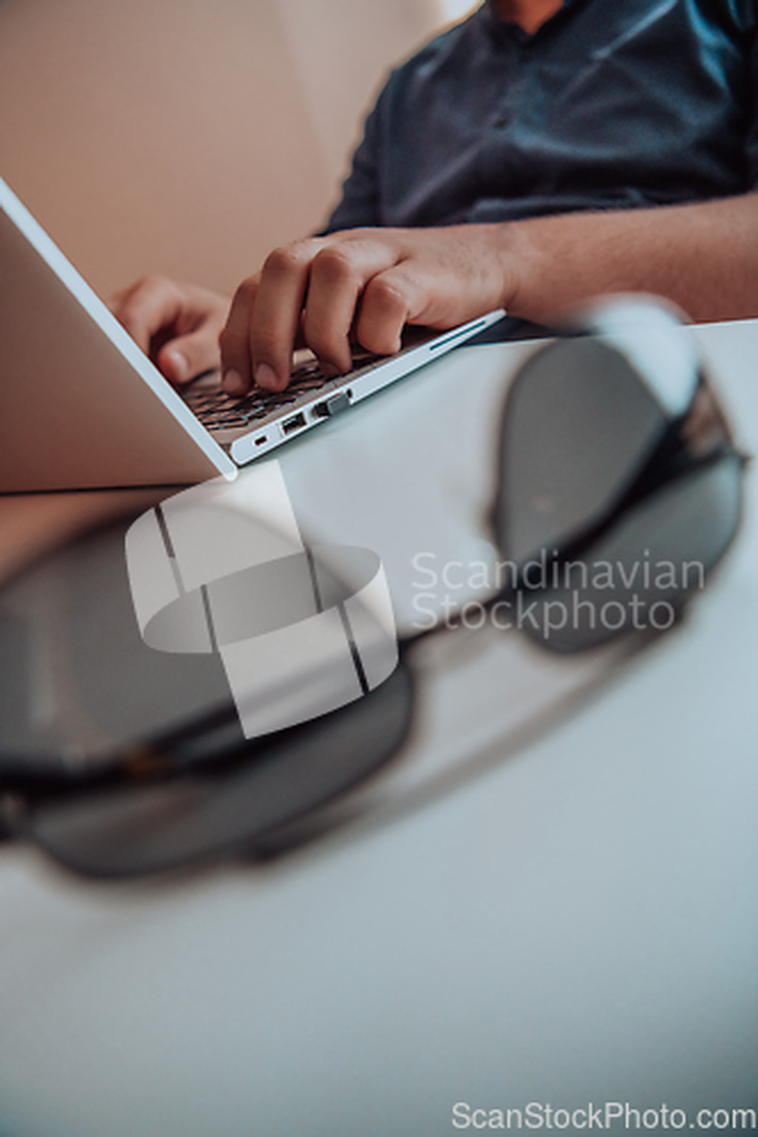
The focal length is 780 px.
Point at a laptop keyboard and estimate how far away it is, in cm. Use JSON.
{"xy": [258, 399], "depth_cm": 45.3}
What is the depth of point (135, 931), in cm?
20.2
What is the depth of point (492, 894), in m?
0.20
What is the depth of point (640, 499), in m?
0.28
